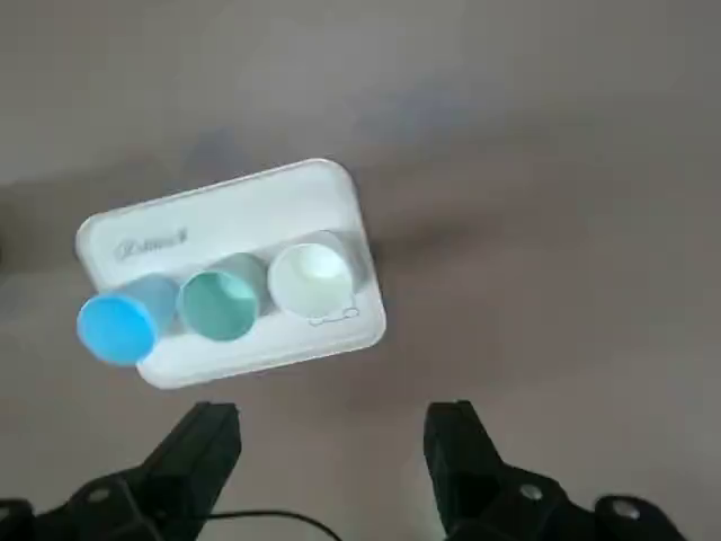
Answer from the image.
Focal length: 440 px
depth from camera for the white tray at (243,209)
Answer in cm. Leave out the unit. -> 46.3
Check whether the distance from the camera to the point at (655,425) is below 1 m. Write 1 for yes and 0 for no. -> 1
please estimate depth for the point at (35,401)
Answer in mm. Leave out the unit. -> 558
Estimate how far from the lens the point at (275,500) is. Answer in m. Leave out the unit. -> 0.609
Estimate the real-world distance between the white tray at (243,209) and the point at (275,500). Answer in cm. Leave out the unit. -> 41.4
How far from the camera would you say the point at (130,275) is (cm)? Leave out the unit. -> 49.3
